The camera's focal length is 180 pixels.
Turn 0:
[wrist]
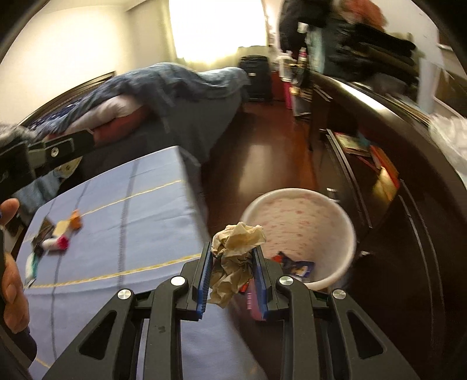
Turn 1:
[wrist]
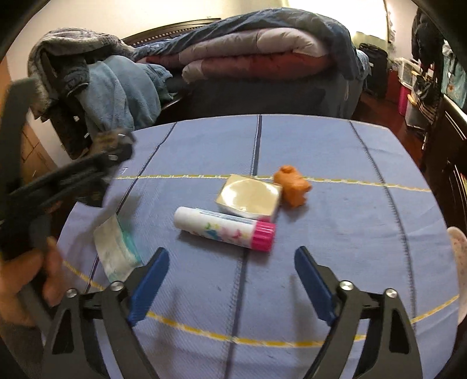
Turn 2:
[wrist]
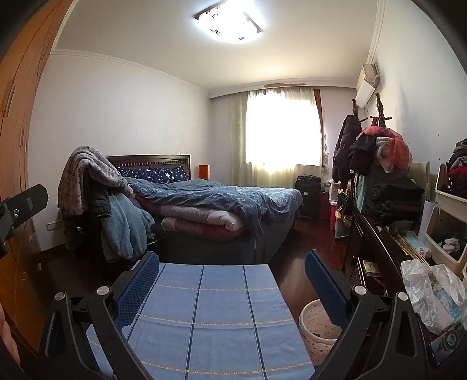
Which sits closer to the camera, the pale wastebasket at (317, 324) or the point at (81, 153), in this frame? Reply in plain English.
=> Comparing the pale wastebasket at (317, 324) with the point at (81, 153), the nearer to the camera is the pale wastebasket at (317, 324).
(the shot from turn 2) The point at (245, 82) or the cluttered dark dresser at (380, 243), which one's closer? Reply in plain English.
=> When the cluttered dark dresser at (380, 243) and the point at (245, 82) are compared by distance to the camera, the closer is the cluttered dark dresser at (380, 243).
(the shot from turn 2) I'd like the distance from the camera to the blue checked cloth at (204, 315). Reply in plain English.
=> The distance between the lens and the blue checked cloth at (204, 315) is 43 cm.
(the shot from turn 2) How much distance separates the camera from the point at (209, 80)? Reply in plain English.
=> The point at (209, 80) appears at a camera distance of 301 cm.
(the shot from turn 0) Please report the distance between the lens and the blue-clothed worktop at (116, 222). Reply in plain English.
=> Along the camera's viewing axis, the blue-clothed worktop at (116, 222) is 25 cm out.
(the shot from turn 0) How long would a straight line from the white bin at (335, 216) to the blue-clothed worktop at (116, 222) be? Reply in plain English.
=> The direct distance between the white bin at (335, 216) and the blue-clothed worktop at (116, 222) works out to 42 cm.
